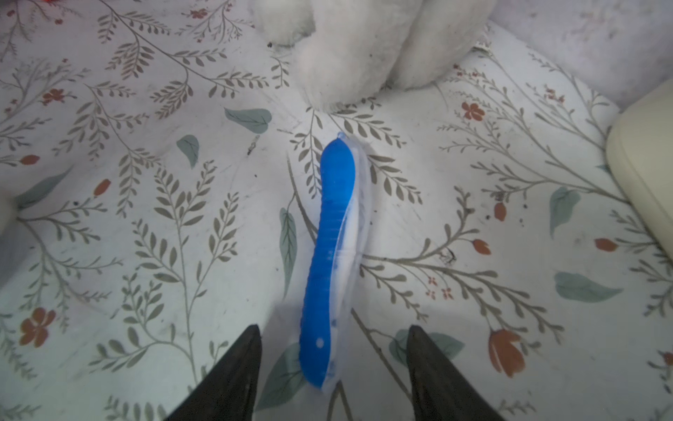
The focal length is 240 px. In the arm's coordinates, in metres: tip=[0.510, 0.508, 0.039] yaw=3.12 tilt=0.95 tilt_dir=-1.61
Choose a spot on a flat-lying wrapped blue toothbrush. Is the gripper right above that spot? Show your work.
Flat-lying wrapped blue toothbrush: at (330, 237)
Where the gripper would land: (335, 340)
Error right in the image: about -0.003 m
Error up in the image: about 0.036 m
Image right, in the arm's axes = (cos(yaw), sin(yaw)) = (cos(3.12), sin(3.12)) = (-1.000, 0.022)
Image up, in the arm's axes = (-sin(yaw), cos(yaw)) = (-0.022, -1.000)
Move = error right * image right + error up * image up = -0.003 * (-1.000, 0.022) + 0.036 * (-0.022, -1.000) = (0.002, -0.036) m
New position = tip + move = (0.510, 0.508) + (0.002, -0.036) = (0.512, 0.472) m
Distance to move = sqrt(0.002^2 + (-0.036)^2) = 0.036 m
Lined up (within 0.02 m)? 0.036 >= 0.02, so no
